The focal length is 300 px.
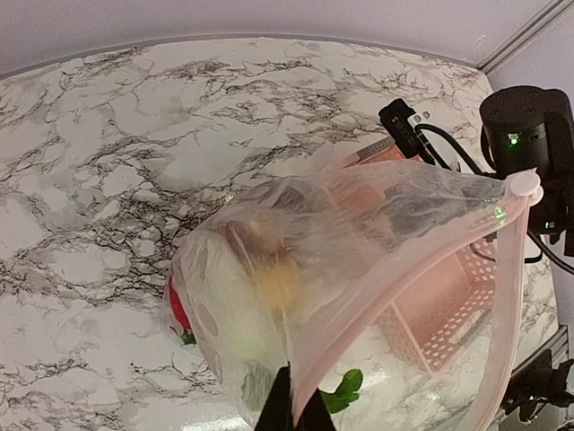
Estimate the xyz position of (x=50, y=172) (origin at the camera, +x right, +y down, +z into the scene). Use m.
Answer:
(-0.337, -0.068, 0.326)

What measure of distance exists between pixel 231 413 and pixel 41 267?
0.309 meters

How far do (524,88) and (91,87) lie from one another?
53.7cm

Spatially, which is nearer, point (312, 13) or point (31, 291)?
point (31, 291)

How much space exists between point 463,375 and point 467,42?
0.722 m

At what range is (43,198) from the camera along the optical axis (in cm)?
31.6

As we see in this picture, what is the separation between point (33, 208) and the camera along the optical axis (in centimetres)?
31.0

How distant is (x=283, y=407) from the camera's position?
0.225 feet

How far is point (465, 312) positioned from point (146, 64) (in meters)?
0.629

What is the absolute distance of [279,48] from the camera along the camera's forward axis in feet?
1.534

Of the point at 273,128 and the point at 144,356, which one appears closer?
the point at 144,356

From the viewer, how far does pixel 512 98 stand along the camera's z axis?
168mm

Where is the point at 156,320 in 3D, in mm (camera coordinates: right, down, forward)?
(-164, 118, 326)

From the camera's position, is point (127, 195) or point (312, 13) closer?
point (127, 195)

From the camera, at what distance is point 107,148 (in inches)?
14.03

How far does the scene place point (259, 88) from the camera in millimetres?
437

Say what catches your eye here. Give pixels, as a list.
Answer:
- clear crinkly zip-top bag [359,233]

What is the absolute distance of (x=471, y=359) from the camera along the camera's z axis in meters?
0.425
